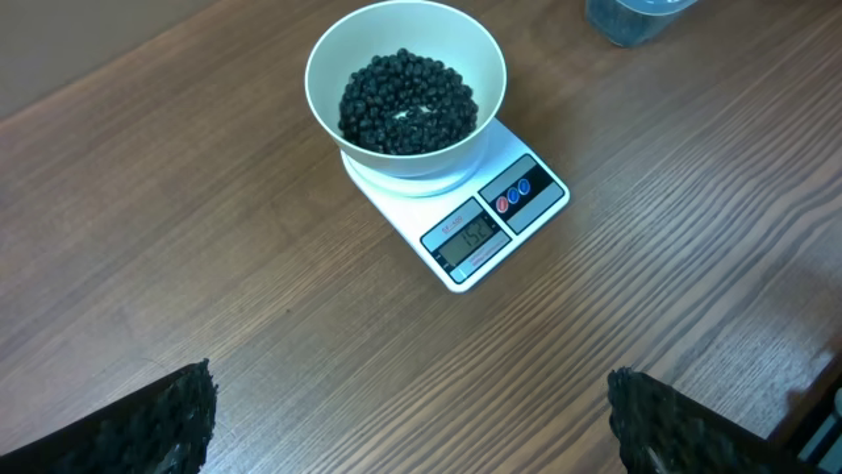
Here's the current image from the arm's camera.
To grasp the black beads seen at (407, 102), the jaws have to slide left.
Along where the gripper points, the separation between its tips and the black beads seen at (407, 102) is 34.9cm.
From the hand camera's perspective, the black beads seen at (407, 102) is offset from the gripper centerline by 1.0cm up.
